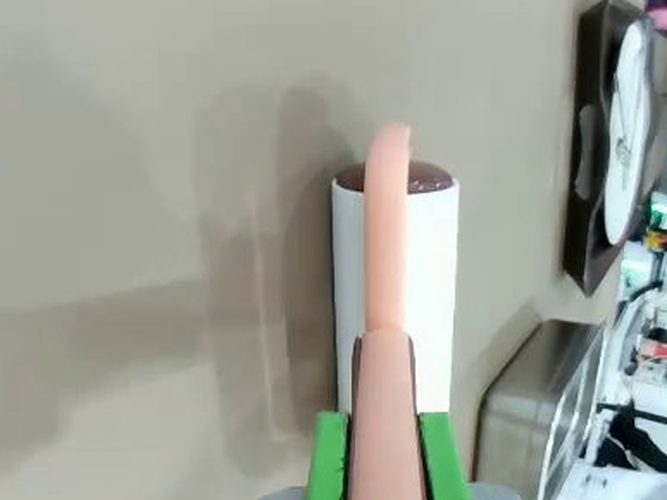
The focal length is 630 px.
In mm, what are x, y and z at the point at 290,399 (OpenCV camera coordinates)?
(-16, 55, 228)

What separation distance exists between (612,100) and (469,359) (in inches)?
12.70

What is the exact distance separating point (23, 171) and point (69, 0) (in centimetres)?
4.0

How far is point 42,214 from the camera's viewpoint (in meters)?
0.13

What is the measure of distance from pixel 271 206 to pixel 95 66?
0.08 meters

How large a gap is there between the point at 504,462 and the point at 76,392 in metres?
0.34

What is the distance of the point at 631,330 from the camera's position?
2.23 metres

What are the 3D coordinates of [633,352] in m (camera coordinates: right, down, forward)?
(1.255, 0.423, 2.394)

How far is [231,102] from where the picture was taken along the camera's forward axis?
17.9 cm

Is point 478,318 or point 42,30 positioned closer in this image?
point 42,30

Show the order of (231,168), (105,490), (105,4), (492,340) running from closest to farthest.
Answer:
1. (105,4)
2. (105,490)
3. (231,168)
4. (492,340)

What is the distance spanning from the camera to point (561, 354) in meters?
0.45

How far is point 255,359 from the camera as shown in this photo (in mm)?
208

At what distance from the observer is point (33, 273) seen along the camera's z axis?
13.4 centimetres

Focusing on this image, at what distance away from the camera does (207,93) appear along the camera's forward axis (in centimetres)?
17.1

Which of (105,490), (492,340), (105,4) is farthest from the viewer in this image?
(492,340)

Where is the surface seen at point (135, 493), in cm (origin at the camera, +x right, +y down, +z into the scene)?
(-5.9, 7.1, 16.9)

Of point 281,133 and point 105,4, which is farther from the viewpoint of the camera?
point 281,133

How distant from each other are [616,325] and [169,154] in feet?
6.92

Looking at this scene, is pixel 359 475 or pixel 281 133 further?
pixel 281 133

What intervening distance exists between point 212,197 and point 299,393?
0.09m

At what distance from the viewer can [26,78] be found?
0.12m

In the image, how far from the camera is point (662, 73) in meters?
1.96
